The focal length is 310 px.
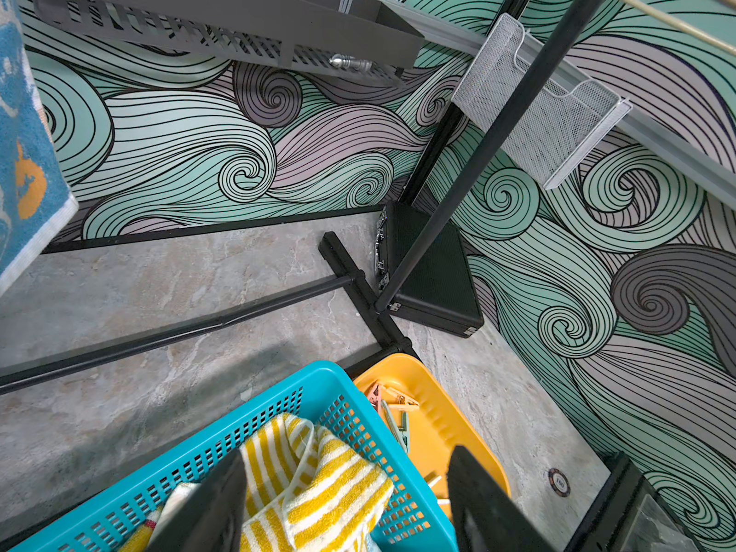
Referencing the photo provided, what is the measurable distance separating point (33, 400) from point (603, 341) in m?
0.915

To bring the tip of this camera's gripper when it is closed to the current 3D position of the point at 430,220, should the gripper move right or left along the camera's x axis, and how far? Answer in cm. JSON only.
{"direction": "right", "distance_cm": 9.3}

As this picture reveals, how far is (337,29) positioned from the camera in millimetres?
343

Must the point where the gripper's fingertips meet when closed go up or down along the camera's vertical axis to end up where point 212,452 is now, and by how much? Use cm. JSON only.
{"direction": "down", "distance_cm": 12.1}

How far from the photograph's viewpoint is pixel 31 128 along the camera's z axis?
0.620 feet

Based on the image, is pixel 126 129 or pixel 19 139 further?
pixel 126 129

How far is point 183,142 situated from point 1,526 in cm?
48.7

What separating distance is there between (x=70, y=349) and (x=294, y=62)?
0.440 meters

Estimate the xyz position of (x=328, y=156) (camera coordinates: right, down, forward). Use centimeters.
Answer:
(-9.0, -24.5, 67.9)

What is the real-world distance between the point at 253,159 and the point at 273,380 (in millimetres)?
386

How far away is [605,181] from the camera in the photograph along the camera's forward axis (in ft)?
1.956

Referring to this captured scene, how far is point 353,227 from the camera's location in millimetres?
755

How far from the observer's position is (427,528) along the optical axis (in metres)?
0.343

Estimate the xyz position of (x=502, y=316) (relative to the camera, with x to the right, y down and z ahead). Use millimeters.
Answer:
(330, 96, 793)

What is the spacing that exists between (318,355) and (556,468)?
0.464 m

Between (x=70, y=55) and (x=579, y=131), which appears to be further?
(x=579, y=131)

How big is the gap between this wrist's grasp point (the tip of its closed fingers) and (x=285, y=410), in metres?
0.325

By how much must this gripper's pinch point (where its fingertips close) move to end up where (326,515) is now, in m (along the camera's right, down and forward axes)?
(-0.031, 0.143, 0.169)

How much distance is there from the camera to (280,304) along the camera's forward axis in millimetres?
518

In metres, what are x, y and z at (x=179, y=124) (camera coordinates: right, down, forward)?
(-0.297, -0.222, 0.470)

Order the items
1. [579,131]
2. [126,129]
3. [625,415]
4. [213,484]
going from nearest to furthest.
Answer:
[213,484], [126,129], [579,131], [625,415]

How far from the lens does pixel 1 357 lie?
34.2cm

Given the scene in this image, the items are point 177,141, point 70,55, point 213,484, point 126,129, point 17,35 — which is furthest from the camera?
point 177,141

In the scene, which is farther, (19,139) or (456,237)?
(456,237)

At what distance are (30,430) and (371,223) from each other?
2.221 feet

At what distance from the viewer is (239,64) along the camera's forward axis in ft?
1.508

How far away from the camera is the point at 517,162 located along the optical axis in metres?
0.606
